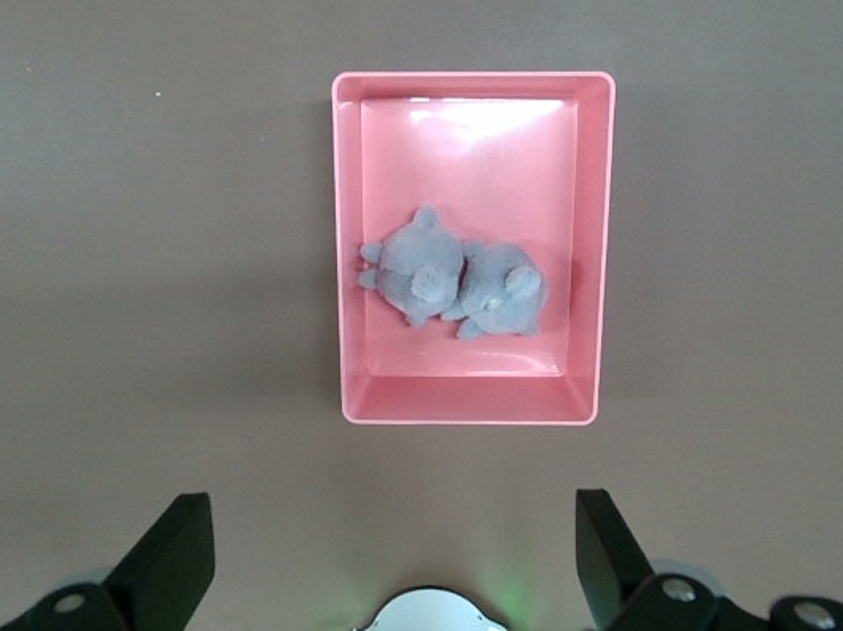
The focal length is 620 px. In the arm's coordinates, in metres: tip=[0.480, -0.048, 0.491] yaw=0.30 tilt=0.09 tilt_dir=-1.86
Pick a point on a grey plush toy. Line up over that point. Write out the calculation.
Grey plush toy: at (450, 282)
Going straight down, the gripper lands at: (441, 255)
Offset right in the image: about 0.009 m
Offset up in the image: about -0.026 m
Image right, in the arm's axes = (cos(yaw), sin(yaw)) = (cos(0.30), sin(0.30)) = (0.955, 0.296)
Image up, in the arm's axes = (-sin(yaw), cos(yaw)) = (-0.296, 0.955)
Move = offset right * image right + offset up * image up = 0.009 * (0.955, 0.296) + (-0.026) * (-0.296, 0.955) = (0.016, -0.022) m
Target = tip + move = (0.480, -0.048) + (0.016, -0.022) = (0.496, -0.070) m
Length of the move = sqrt(0.016^2 + (-0.022)^2) = 0.027 m
Lined up already (within 0.02 m)? 0.027 >= 0.02, so no
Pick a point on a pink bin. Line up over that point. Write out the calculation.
Pink bin: at (597, 242)
Going straight down, the gripper lands at: (441, 255)
Offset right in the image: about 0.144 m
Offset up in the image: about 0.012 m
Image right, in the arm's axes = (cos(yaw), sin(yaw)) = (cos(0.30), sin(0.30)) = (0.955, 0.296)
Image up, in the arm's axes = (-sin(yaw), cos(yaw)) = (-0.296, 0.955)
Move = offset right * image right + offset up * image up = 0.144 * (0.955, 0.296) + 0.012 * (-0.296, 0.955) = (0.134, 0.054) m
Target = tip + move = (0.480, -0.048) + (0.134, 0.054) = (0.614, 0.006) m
Length of the move = sqrt(0.134^2 + 0.054^2) = 0.144 m
Lined up already (within 0.02 m)? 0.144 >= 0.02, so no
